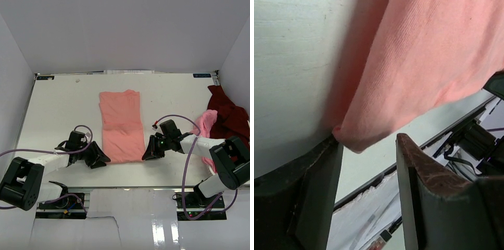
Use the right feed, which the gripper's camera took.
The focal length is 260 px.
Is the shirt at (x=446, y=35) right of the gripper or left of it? With the gripper as reference, the shirt at (x=446, y=35) sits to the right.
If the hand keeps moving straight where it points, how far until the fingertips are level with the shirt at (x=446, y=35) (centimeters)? For the fingertips to be even with the shirt at (x=446, y=35), the arm must advance 2.8 cm.
